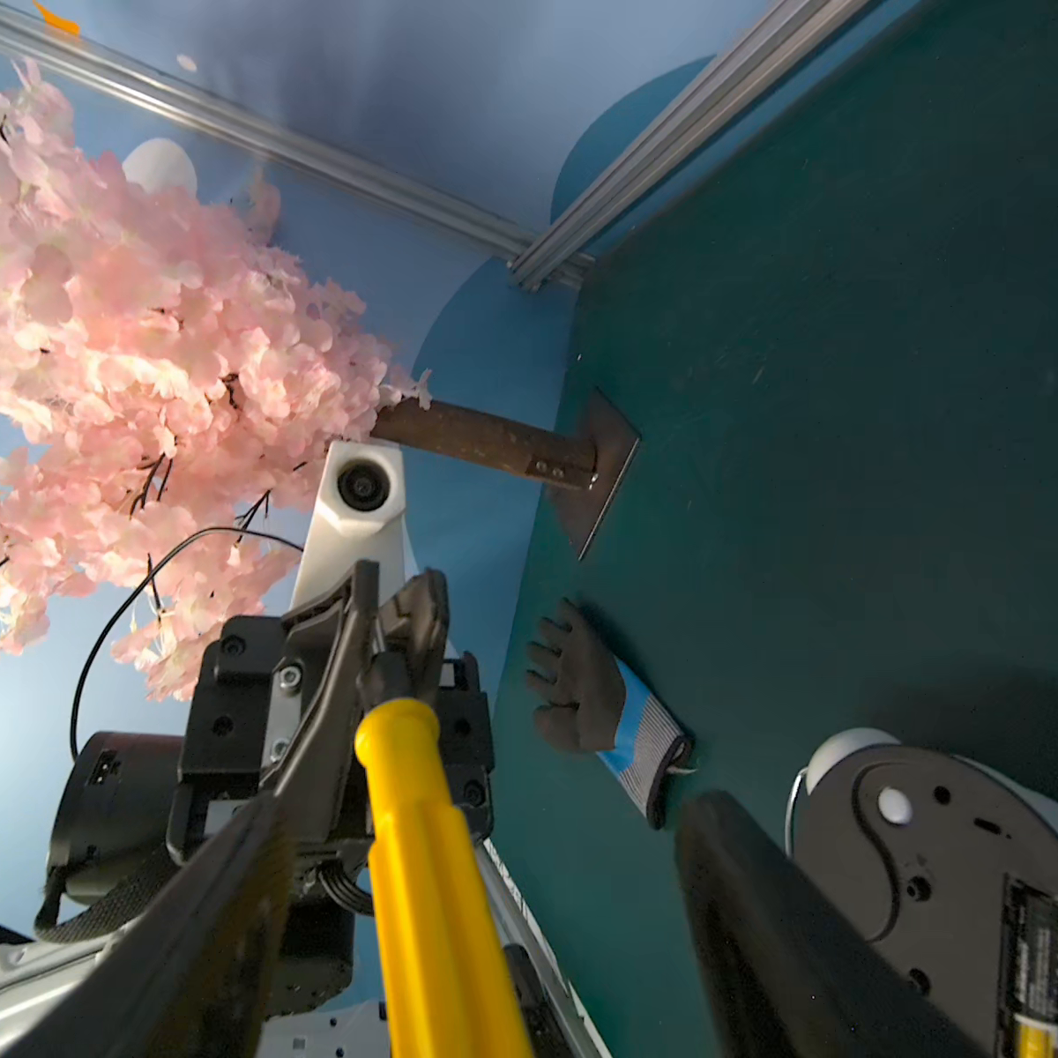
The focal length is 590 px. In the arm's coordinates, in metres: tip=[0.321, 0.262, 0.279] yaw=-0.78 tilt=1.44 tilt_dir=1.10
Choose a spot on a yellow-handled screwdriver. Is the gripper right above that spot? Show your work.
Yellow-handled screwdriver: pixel (428, 870)
Where the gripper would land: (473, 841)
Error right in the image ≈ -0.003 m
Error up in the image ≈ -0.004 m
Image right, in the arm's axes = (cos(yaw), sin(yaw)) = (cos(-0.78), sin(-0.78)) = (0.711, -0.703)
Image up, in the arm's axes = (-sin(yaw), cos(yaw)) = (0.703, 0.711)
Move = error right × image right + error up × image up = -0.003 × (0.711, -0.703) + (-0.004) × (0.703, 0.711) = (-0.005, -0.001) m
New position = tip + move = (0.321, 0.262) + (-0.005, -0.001) = (0.316, 0.261) m
Distance to move = √((-0.005)² + (-0.001)²) = 0.005 m
Lined up (within 0.02 m)? 0.005 < 0.02, so yes
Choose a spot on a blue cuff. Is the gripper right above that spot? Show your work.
Blue cuff: pixel (635, 720)
Where the gripper would land: (473, 841)
Error right in the image ≈ -0.269 m, after correcting for the viewing angle (in raw pixels, the point is right of the landing spot)
Error up in the image ≈ 0.187 m
Image right, in the arm's axes = (cos(yaw), sin(yaw)) = (cos(-0.78), sin(-0.78)) = (0.711, -0.703)
Image up, in the arm's axes = (-sin(yaw), cos(yaw)) = (0.703, 0.711)
Move = error right × image right + error up × image up = -0.269 × (0.711, -0.703) + 0.187 × (0.703, 0.711) = (-0.060, 0.322) m
New position = tip + move = (0.321, 0.262) + (-0.060, 0.322) = (0.261, 0.584) m
Distance to move = √((-0.060)² + 0.322²) = 0.328 m
Lined up (within 0.02 m)? 0.328 ≥ 0.02, so no
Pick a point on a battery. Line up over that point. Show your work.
Battery: pixel (1031, 954)
Where the gripper would land: (473, 841)
Error right in the image ≈ -0.049 m, after correcting for the viewing angle (in raw pixels, the point is right of the landing spot)
Error up in the image ≈ 0.008 m, after correcting for the viewing angle (in raw pixels, the point is below the landing spot)
Image right, in the arm's axes = (cos(yaw), sin(yaw)) = (cos(-0.78), sin(-0.78)) = (0.711, -0.703)
Image up, in the arm's axes = (-sin(yaw), cos(yaw)) = (0.703, 0.711)
Move = error right × image right + error up × image up = -0.049 × (0.711, -0.703) + 0.008 × (0.703, 0.711) = (-0.029, 0.040) m
New position = tip + move = (0.321, 0.262) + (-0.029, 0.040) = (0.292, 0.302) m
Distance to move = √((-0.029)² + 0.040²) = 0.049 m
Lined up before the move (within 0.02 m)? 0.049 ≥ 0.02, so no
